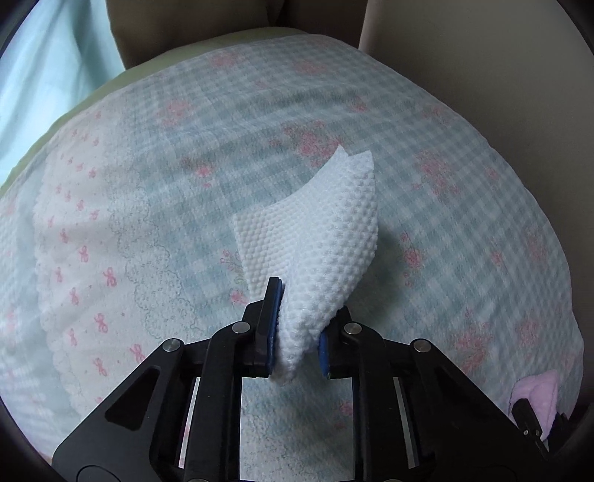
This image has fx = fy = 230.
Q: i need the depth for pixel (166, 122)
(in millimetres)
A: Somewhere near 186mm.
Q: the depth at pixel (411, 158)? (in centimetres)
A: It's roughly 18.0cm from the lens.
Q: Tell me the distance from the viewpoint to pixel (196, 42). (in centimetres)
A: I'd estimate 30.8cm.
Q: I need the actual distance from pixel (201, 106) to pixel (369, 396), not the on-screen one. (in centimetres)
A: Around 25.4cm.
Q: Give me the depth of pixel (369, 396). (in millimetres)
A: It's roughly 47mm from the lens.
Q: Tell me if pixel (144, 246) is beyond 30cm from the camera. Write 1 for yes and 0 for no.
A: 0
